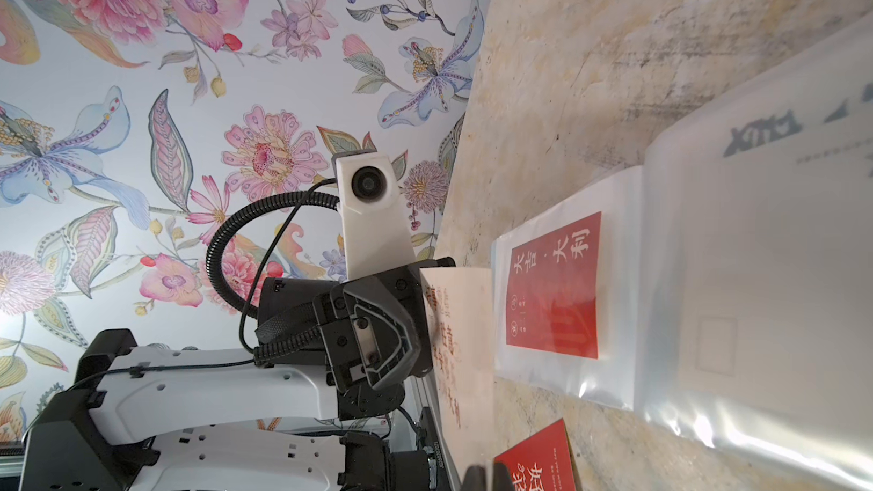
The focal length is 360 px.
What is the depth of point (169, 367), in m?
0.285
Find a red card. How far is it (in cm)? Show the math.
Pixel: (553, 268)
Endpoints: (551, 350), (553, 230)
Apparent size = √((553 - 551)² + (350 - 230)²) = 120 px
True size ≈ 9.3 cm
Distance from the camera = focal length × true size / apparent size = 360 × 9.3 / 120 = 27.9 cm
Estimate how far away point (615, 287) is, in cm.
22.1
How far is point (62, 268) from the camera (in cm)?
55.0
